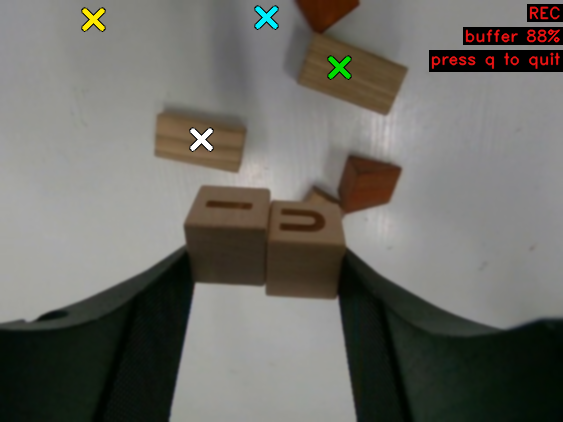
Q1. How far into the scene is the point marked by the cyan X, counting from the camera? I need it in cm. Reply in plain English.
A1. Around 21.6 centimetres.

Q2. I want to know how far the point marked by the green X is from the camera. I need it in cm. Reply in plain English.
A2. The camera is 20.1 centimetres from the point marked by the green X.

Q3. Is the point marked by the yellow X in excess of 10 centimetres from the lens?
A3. Yes

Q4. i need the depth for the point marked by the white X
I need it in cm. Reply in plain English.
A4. Roughly 23.3 centimetres.

